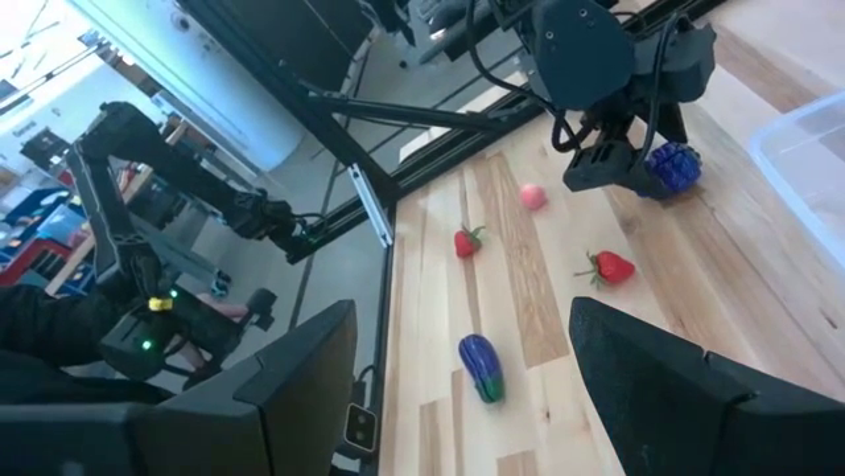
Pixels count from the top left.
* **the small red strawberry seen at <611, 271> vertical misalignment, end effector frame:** 4.4 inches down
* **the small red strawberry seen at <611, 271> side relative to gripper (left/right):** right
